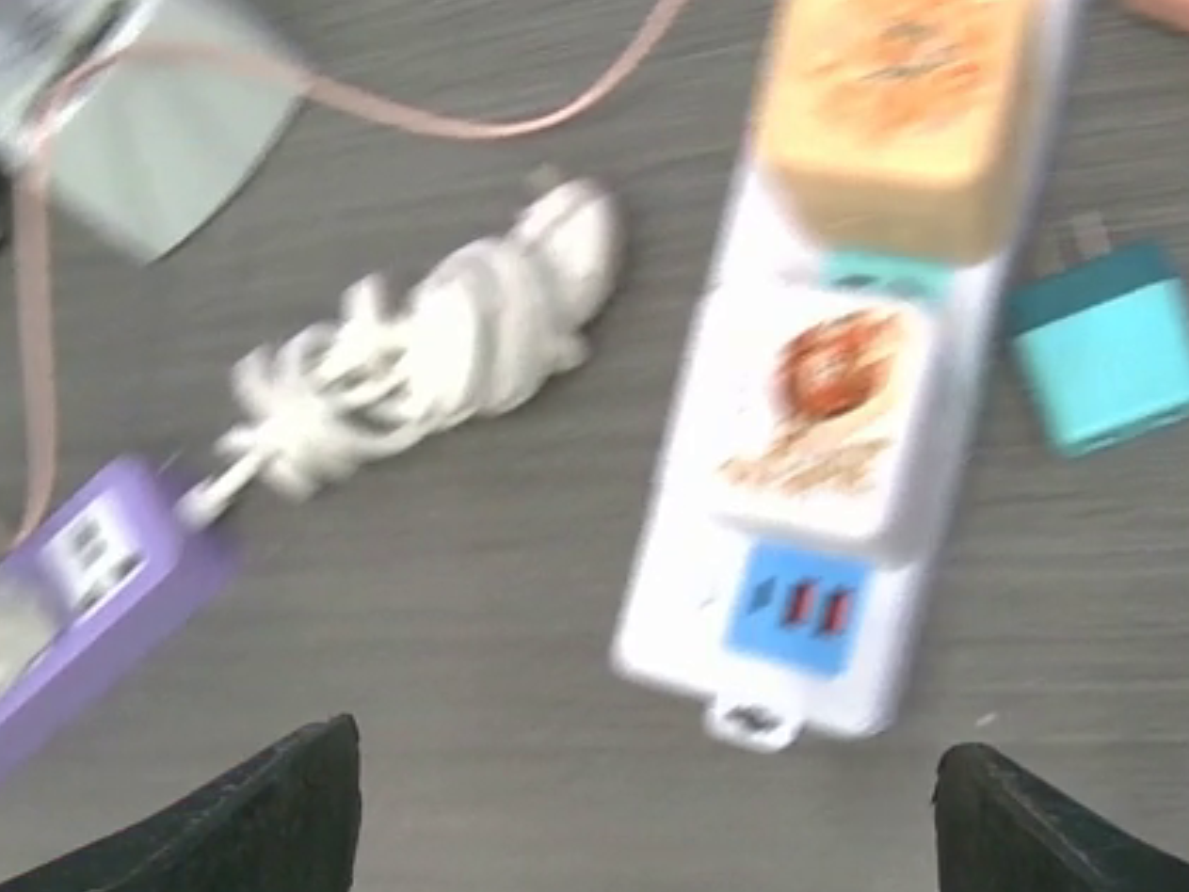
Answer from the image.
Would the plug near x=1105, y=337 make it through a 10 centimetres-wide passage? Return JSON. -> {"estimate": true}
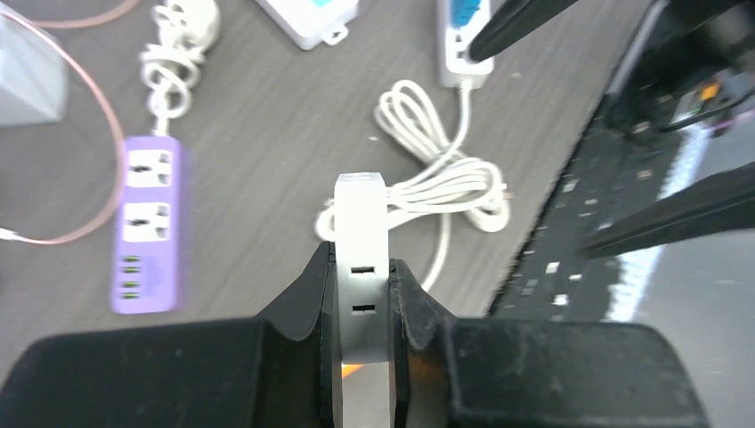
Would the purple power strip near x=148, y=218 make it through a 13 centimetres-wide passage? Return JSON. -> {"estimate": true}
